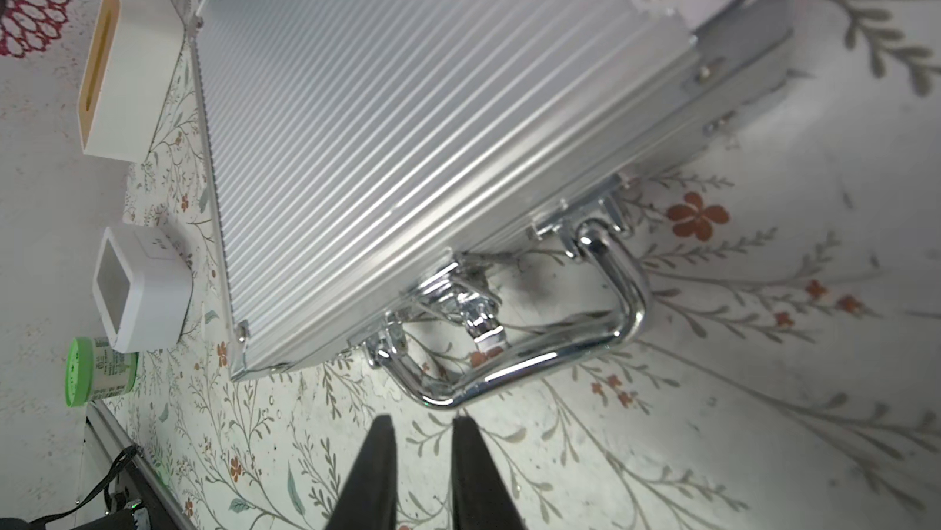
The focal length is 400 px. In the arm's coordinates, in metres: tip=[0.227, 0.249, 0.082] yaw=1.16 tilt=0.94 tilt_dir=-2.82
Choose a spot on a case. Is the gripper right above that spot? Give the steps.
Case: at (413, 114)
Going straight down, the gripper lands at: (550, 393)
Error right in the picture ≈ -0.008 m
Error up in the picture ≈ 0.081 m
Picture right, in the arm's axes = (cos(yaw), sin(yaw)) = (cos(1.16), sin(1.16)) = (0.399, 0.917)
Picture up, in the arm's axes = (-sin(yaw), cos(yaw)) = (-0.917, 0.399)
Move = error right × picture right + error up × picture up = -0.008 × (0.399, 0.917) + 0.081 × (-0.917, 0.399) = (-0.077, 0.025) m
New position = tip + move = (0.227, 0.249) + (-0.077, 0.025) = (0.150, 0.274) m
Distance to move = √((-0.077)² + 0.025²) = 0.081 m
Lined up (within 0.02 m)? 0.081 ≥ 0.02, so no
